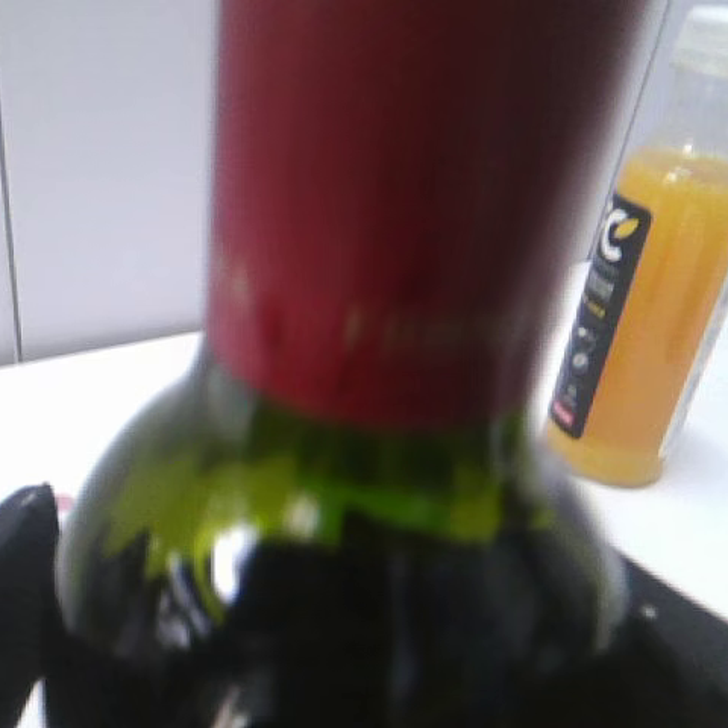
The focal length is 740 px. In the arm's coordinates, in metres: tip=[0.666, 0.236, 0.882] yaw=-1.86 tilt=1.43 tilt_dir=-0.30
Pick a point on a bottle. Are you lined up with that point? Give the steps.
Bottle: at (662, 281)
Spot straight below the gripper: below the image
Offset right in the image ≈ 0.152 m
Offset up in the image ≈ 0.175 m
Image right, in the arm's axes = (cos(yaw), sin(yaw)) = (cos(-1.86), sin(-1.86)) = (-0.285, -0.958)
Image up, in the arm's axes = (-sin(yaw), cos(yaw)) = (0.958, -0.285)
Move = offset right · image right + offset up · image up = 0.152 · (-0.285, -0.958) + 0.175 · (0.958, -0.285) = (0.124, -0.195) m
Target = tip + move = (0.666, 0.236) + (0.124, -0.195) = (0.790, 0.041) m
Distance to move = √(0.124² + (-0.195)²) = 0.231 m
Lined up (within 0.02 m)? 0.231 ≥ 0.02, so no
